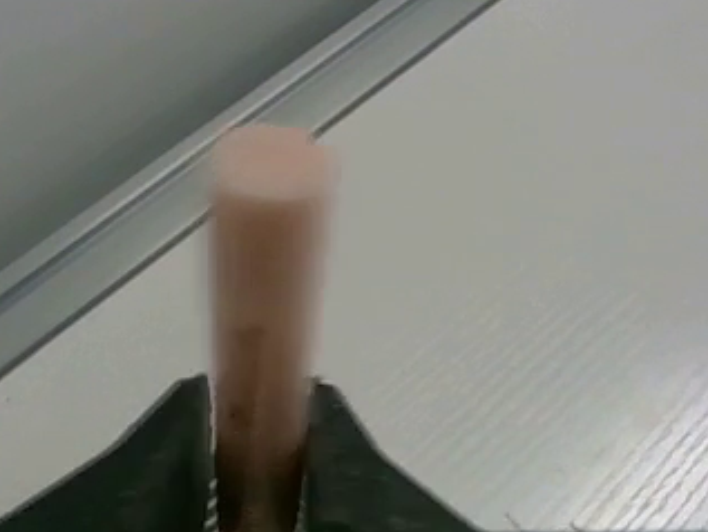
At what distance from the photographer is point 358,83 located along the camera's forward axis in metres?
0.426

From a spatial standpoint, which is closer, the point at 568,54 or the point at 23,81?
the point at 23,81

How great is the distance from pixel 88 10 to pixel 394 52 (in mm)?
157

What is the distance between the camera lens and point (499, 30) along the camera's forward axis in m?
0.435

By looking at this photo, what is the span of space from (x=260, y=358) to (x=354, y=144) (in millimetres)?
296

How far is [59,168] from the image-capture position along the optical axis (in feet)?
1.248

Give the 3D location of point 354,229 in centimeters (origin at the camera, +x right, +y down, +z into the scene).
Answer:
(0.0, -1.5, 37.5)

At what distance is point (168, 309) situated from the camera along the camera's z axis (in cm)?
35.2

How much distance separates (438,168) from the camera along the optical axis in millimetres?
392

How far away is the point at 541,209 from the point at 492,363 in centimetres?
7.7

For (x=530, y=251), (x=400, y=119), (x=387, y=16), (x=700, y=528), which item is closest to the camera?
(x=700, y=528)

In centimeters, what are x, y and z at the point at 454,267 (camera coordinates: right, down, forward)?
(4.1, 0.1, 36.6)

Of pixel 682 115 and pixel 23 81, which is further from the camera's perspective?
pixel 682 115

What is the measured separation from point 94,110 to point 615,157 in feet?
0.756

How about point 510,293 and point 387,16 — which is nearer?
point 510,293

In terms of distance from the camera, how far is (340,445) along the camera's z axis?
11.0 centimetres

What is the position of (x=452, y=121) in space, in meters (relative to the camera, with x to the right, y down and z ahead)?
(0.044, -0.066, 0.406)

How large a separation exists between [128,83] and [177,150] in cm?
4.2

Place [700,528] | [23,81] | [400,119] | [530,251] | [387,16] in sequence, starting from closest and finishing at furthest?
1. [700,528]
2. [23,81]
3. [530,251]
4. [400,119]
5. [387,16]

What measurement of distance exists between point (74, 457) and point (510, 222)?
0.201m

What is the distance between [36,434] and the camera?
1.060 ft

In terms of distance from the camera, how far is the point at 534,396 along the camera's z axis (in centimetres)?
33.7

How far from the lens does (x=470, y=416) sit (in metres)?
0.332
